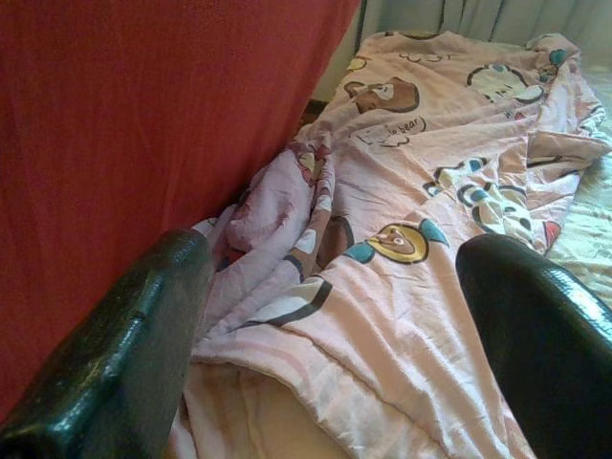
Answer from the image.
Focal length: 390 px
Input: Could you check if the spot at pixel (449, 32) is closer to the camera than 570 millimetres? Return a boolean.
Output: False
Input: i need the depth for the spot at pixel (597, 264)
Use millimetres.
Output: It's about 538 millimetres away.
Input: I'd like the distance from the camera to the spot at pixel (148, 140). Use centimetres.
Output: Maybe 27.9 centimetres.
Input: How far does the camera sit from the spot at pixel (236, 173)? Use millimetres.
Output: Depth: 518 millimetres.
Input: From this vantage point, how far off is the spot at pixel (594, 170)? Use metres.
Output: About 0.730 metres from the camera.
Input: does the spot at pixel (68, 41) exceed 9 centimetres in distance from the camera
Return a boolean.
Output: True
